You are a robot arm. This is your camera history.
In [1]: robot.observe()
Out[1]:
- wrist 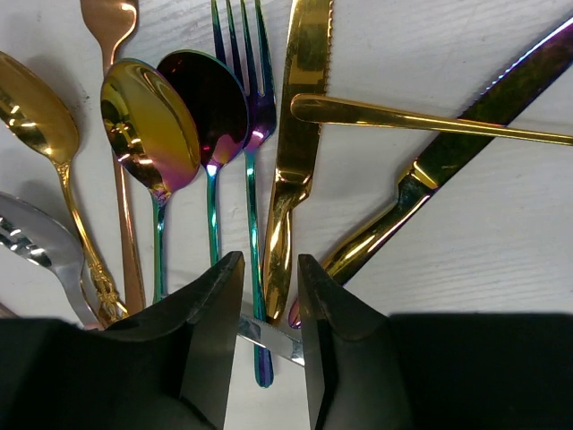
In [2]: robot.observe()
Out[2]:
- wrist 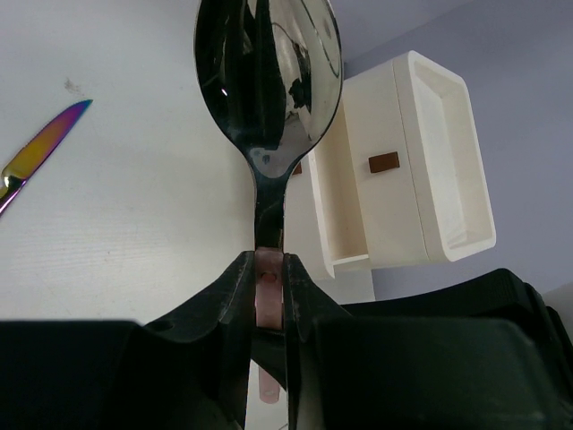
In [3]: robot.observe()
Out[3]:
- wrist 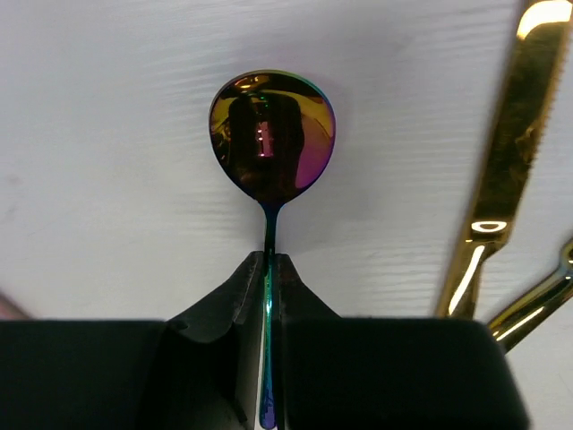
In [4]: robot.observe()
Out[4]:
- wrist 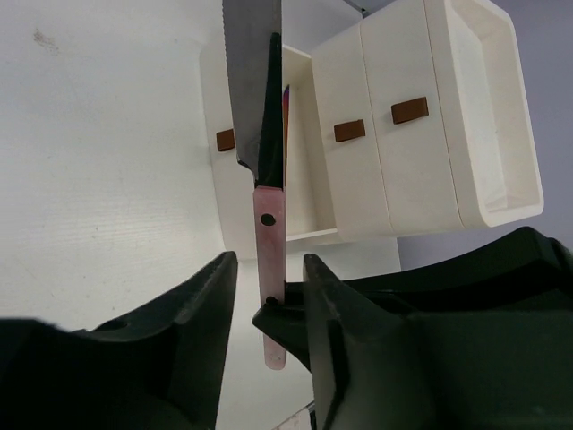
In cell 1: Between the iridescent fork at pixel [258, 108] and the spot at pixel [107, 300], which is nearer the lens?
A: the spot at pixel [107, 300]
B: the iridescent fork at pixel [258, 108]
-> B
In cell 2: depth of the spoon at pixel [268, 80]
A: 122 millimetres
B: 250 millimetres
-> A
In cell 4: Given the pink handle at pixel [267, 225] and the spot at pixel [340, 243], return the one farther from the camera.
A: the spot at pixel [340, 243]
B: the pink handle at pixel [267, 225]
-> A
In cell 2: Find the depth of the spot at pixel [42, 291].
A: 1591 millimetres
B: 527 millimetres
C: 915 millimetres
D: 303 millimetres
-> D
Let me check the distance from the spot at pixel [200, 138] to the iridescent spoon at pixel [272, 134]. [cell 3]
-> 30 millimetres
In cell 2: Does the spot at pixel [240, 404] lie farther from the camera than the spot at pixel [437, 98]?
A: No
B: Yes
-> A
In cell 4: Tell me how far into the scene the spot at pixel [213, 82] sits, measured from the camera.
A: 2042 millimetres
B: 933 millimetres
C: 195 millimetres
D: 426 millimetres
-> D
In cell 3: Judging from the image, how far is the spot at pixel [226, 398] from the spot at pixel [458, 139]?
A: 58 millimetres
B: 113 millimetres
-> B
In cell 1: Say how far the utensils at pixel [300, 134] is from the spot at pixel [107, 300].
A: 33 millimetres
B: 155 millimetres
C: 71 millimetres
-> B
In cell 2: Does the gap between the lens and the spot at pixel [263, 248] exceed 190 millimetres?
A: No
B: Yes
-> A
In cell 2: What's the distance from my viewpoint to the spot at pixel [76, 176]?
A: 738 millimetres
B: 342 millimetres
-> B
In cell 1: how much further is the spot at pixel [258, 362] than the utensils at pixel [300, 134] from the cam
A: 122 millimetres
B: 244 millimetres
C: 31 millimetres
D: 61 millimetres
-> D
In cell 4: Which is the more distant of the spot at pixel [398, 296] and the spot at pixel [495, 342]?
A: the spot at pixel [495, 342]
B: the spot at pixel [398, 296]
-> B
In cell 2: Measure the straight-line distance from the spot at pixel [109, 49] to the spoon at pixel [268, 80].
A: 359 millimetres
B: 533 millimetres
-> A
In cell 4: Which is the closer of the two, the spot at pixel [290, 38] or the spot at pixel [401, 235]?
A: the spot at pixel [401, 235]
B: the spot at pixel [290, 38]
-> A
